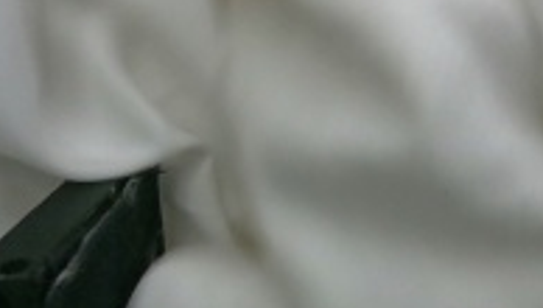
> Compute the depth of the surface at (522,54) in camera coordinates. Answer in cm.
8.6 centimeters
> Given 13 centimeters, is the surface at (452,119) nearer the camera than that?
yes
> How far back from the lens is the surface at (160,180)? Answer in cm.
11.4 centimeters
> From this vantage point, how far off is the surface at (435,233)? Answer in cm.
8.7 centimeters
